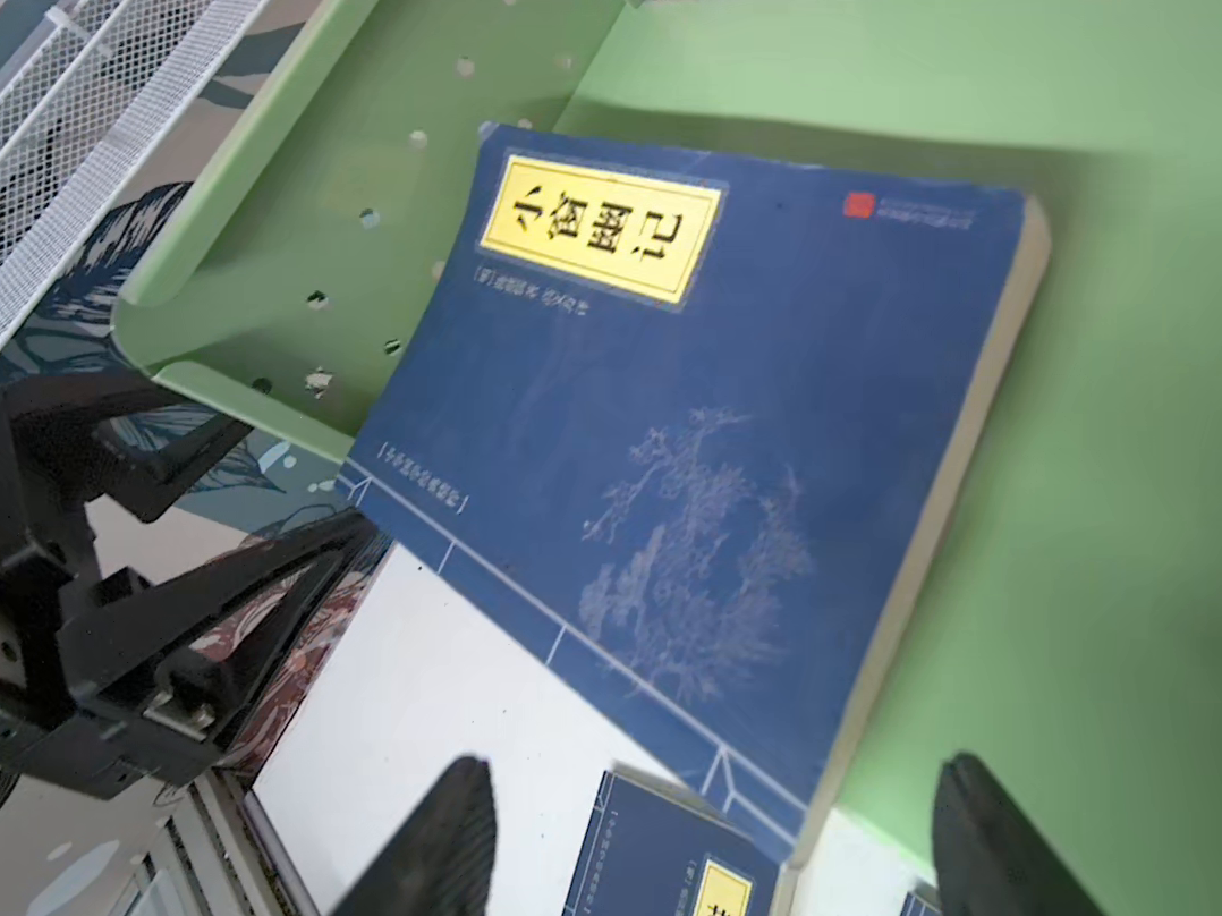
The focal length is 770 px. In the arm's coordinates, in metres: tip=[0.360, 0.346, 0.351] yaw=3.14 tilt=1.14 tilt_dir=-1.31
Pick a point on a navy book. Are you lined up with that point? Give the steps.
Navy book: pixel (676, 421)
Going straight down, the gripper lands at: (874, 830)
Error right in the image ≈ -0.034 m
Error up in the image ≈ 0.082 m
Image right, in the arm's axes = (cos(yaw), sin(yaw)) = (cos(3.14), sin(3.14)) = (-1.000, 0.002)
Image up, in the arm's axes = (-sin(yaw), cos(yaw)) = (-0.002, -1.000)
Move = error right × image right + error up × image up = -0.034 × (-1.000, 0.002) + 0.082 × (-0.002, -1.000) = (0.034, -0.082) m
Goal = tip + move = (0.360, 0.346) + (0.034, -0.082) = (0.394, 0.264) m
Length of the move = √(0.034² + (-0.082)²) = 0.089 m
Lined up (within 0.02 m)? 0.089 ≥ 0.02, so no
